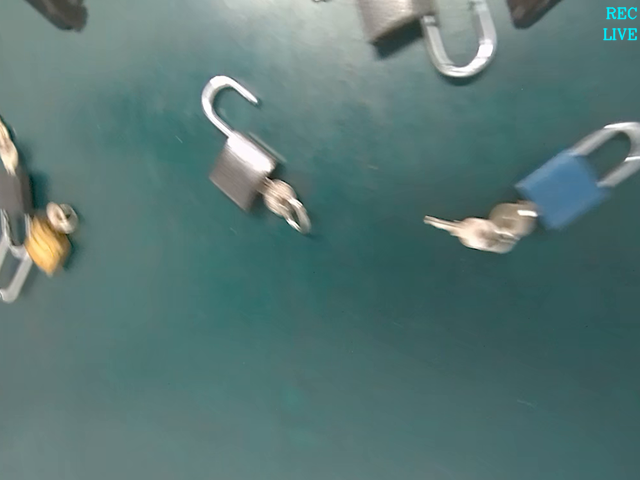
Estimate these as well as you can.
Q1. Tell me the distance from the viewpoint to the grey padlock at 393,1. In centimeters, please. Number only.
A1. 19.9

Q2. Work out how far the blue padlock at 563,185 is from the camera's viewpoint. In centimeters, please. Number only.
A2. 18.9

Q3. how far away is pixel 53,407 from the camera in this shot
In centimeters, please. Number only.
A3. 33.6

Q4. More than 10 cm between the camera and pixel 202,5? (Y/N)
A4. Y.

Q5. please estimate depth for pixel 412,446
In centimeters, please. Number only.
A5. 24.0

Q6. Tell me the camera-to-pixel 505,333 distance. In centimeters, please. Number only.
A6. 21.6

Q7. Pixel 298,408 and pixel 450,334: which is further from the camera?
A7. pixel 298,408

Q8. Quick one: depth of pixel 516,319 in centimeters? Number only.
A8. 21.3

